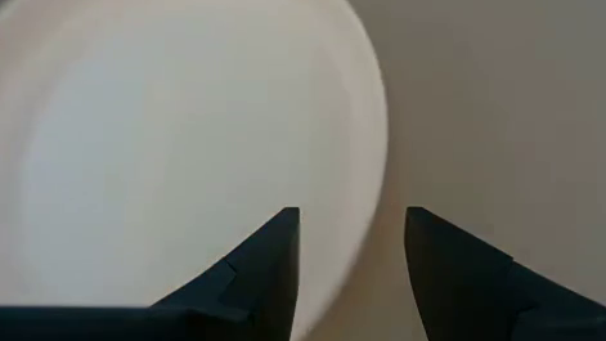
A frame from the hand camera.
Say the depth of the spot at column 54, row 317.
A. 1.9 cm B. 7.1 cm C. 3.6 cm D. 1.0 cm
Answer:
C.
Tell me the distance between the camera and the spot at column 164, row 142.
A. 16.6 cm B. 33.6 cm
Answer:
A.
Camera-to-spot at column 364, row 241 range?
A. 13.9 cm B. 20.7 cm
Answer:
A.
Check if the spot at column 211, row 40 is closer to camera than the spot at column 426, row 219.
A. Yes B. No
Answer:
B.
